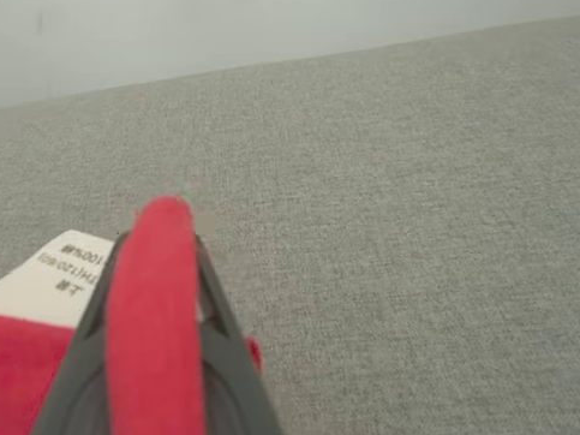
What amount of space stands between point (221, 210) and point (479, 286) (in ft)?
0.32

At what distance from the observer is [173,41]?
0.52 metres

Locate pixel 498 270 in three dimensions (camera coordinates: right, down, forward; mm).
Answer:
(65, 17, 202)

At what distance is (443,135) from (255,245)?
4.10 inches

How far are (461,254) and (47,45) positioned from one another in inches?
17.43

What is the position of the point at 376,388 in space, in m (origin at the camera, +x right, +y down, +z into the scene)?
(0.023, 0.047, 0.168)

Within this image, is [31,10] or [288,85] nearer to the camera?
[288,85]

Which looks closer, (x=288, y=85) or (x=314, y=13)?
(x=288, y=85)

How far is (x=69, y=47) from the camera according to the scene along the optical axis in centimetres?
51.4

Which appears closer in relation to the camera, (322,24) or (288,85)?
(288,85)

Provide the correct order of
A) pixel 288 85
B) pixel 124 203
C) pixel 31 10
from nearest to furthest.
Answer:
pixel 124 203
pixel 288 85
pixel 31 10

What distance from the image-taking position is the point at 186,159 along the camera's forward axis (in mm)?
270

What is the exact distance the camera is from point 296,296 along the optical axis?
19.6 centimetres

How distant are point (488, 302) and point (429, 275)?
1.9 cm

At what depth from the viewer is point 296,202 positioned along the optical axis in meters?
0.23

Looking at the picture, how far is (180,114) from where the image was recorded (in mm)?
312

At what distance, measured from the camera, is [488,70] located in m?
0.33

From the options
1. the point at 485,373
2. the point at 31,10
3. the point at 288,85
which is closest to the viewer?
the point at 485,373

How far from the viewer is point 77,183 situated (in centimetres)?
26.0

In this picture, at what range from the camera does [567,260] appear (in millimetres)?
205

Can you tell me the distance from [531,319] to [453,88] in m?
0.16

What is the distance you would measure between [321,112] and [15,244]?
158 millimetres

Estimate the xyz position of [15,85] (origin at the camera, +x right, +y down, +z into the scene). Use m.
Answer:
(-0.260, -0.127, 0.527)
